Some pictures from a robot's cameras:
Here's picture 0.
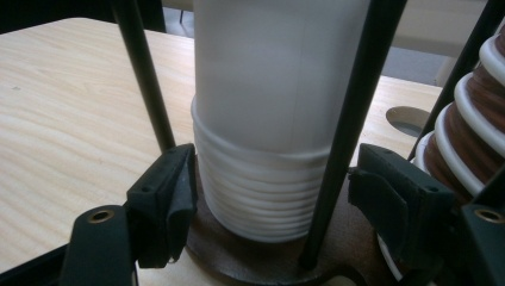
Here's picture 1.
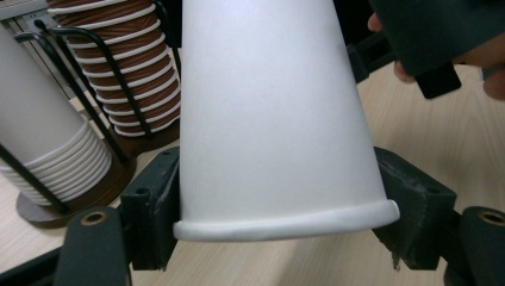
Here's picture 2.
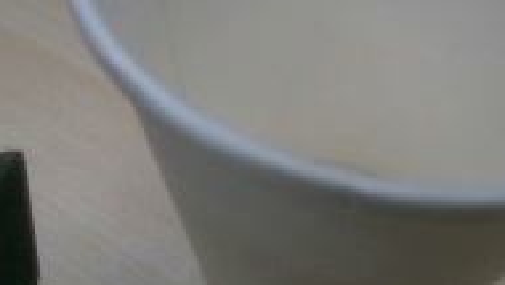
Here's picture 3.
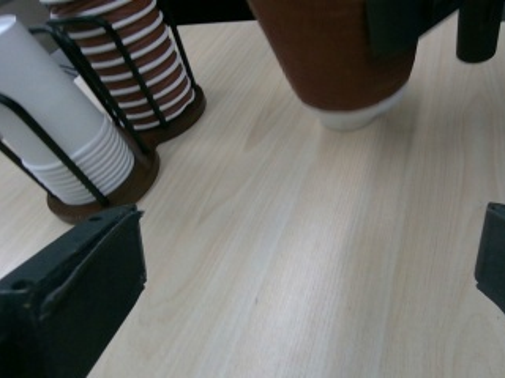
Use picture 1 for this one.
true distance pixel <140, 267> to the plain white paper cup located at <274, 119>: 5.5 cm
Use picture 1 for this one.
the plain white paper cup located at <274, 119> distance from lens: 6.3 cm
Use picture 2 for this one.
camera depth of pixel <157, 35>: 9.0 cm
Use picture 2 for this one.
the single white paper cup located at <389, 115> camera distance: 12.9 cm
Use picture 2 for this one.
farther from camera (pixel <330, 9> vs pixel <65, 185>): pixel <65, 185>
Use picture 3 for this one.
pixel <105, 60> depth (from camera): 31.0 cm
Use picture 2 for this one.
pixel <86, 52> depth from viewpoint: 18.0 cm
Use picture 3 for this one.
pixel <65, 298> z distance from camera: 6.3 cm
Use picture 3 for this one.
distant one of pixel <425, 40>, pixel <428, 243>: pixel <425, 40>
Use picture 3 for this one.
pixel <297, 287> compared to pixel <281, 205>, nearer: pixel <297, 287>
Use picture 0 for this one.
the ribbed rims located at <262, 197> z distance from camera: 9.5 cm
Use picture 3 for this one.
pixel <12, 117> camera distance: 24.8 cm
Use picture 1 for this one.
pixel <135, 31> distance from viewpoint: 22.6 cm
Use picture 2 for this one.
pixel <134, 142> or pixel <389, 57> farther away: pixel <134, 142>
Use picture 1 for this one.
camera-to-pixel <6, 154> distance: 17.2 cm
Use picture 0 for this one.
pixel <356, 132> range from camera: 6.1 cm
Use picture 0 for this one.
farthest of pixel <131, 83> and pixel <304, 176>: pixel <131, 83>
